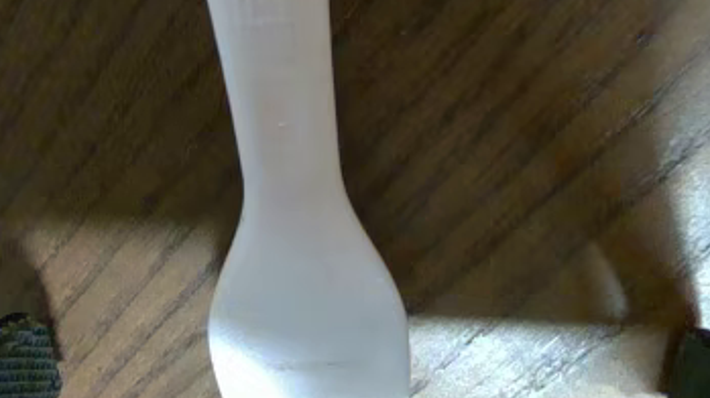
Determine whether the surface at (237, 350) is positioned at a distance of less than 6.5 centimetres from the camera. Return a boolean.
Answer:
false
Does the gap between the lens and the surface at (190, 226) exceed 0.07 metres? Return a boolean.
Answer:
true
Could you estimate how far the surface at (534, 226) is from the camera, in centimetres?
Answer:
8.9 centimetres
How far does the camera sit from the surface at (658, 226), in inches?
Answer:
3.5 inches
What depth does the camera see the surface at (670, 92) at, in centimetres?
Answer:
8.0 centimetres
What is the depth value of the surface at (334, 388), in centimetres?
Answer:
9.0 centimetres
